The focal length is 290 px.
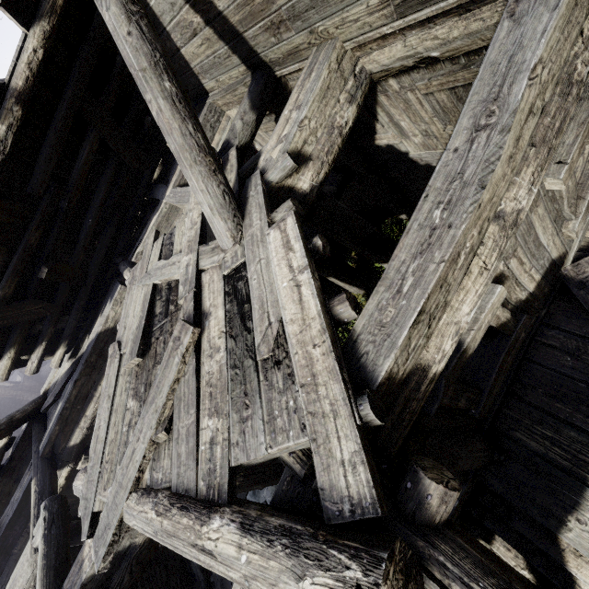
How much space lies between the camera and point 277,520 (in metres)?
1.83

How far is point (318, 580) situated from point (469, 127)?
3028 millimetres

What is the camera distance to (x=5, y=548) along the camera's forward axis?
271 inches

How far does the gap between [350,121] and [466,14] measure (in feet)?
5.12

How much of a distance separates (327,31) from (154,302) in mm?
4405

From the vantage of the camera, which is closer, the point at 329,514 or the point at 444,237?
the point at 329,514

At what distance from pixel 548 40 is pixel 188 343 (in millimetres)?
3828

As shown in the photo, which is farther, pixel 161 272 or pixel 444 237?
pixel 161 272

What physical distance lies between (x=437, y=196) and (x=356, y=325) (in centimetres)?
115

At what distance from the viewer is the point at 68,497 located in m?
10.1

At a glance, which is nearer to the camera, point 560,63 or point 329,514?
point 329,514

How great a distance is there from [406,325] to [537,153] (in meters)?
1.71

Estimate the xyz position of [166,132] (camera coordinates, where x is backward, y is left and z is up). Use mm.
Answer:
(-3357, 1464, 1852)

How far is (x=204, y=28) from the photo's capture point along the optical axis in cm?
482

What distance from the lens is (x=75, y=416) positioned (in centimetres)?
691

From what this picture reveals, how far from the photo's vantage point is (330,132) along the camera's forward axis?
13.3 ft

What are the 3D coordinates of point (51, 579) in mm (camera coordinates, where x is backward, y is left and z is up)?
(-4543, 3741, -4394)

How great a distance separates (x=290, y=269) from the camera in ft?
8.61

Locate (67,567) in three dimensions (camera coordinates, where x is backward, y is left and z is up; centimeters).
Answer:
(-481, 370, -446)

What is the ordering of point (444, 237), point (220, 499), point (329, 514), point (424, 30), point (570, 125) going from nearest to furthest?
point (329, 514) → point (444, 237) → point (220, 499) → point (570, 125) → point (424, 30)

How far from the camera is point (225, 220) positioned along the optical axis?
348cm

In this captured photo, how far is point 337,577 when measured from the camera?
1.40 meters

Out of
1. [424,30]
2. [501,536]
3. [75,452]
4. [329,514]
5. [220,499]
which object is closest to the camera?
[329,514]
